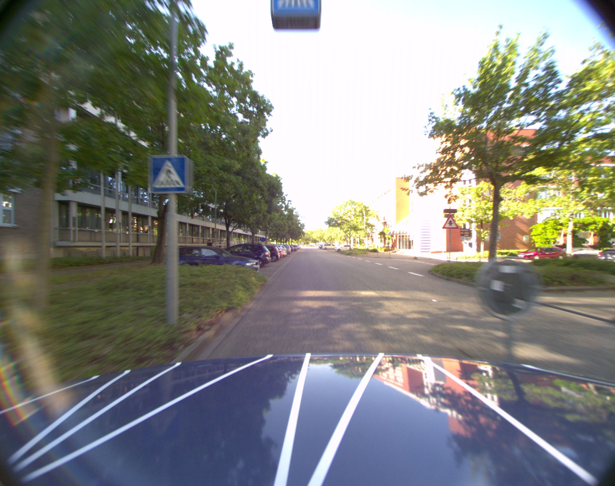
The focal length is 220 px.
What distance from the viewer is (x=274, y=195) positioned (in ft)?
39.1

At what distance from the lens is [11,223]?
42.7 feet

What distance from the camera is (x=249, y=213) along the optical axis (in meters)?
17.5

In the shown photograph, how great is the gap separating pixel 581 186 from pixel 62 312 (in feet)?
60.4

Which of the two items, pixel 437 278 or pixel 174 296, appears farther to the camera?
pixel 437 278

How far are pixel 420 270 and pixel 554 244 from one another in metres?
37.1

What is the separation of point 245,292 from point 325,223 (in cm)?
3743

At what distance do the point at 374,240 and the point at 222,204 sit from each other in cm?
4151

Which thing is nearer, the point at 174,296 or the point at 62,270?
the point at 174,296

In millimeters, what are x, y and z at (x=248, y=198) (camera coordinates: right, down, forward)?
(-4091, -3158, 14698)

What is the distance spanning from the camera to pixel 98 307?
13.4ft

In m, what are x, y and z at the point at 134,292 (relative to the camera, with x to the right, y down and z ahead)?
(-4.13, 1.12, 5.14)

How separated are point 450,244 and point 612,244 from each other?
2552 cm

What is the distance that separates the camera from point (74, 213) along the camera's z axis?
1553 cm

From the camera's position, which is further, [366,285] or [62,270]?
[62,270]

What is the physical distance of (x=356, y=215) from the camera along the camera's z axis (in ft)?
130

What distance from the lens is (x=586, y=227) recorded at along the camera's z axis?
101 ft

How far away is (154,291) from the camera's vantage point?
504 centimetres

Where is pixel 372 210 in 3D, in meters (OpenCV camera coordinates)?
(14.56, -7.95, 49.03)

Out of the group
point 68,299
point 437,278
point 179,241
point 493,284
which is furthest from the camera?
point 179,241

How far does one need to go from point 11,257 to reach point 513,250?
5363 centimetres

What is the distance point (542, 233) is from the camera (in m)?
32.3

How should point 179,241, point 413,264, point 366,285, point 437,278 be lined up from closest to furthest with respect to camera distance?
point 366,285, point 437,278, point 413,264, point 179,241
